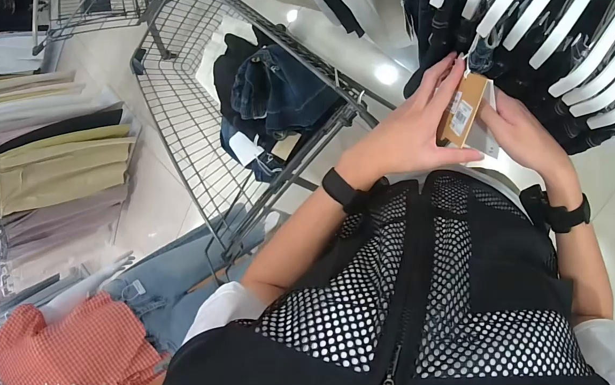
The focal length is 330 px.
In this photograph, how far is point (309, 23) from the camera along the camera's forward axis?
1.490m

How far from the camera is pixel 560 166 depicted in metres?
0.289

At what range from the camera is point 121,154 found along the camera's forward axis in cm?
177.9

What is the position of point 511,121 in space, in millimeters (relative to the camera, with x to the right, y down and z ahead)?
(224, -81, 310)

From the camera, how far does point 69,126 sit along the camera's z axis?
1.619 meters

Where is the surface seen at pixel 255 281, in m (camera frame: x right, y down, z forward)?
(-0.071, 0.117, 0.424)

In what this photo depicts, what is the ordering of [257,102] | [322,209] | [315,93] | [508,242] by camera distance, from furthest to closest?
[257,102]
[315,93]
[322,209]
[508,242]

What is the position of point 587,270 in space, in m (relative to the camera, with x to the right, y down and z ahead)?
(0.339, 0.098, 0.287)

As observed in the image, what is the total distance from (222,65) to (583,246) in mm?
1109

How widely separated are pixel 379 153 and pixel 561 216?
0.243 metres

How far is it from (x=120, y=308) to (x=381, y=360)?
786 mm

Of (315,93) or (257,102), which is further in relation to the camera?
(257,102)

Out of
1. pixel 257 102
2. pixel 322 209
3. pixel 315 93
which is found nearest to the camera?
pixel 322 209

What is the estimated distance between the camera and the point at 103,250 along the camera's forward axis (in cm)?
230.6

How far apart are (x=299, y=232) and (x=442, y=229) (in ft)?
0.600

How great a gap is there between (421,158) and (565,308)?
24.2 cm

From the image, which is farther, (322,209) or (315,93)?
(315,93)

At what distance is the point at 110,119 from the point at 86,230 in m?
0.773

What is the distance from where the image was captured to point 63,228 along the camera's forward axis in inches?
63.47

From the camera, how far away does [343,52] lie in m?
1.351

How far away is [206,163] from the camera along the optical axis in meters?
0.956

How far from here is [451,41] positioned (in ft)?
1.174
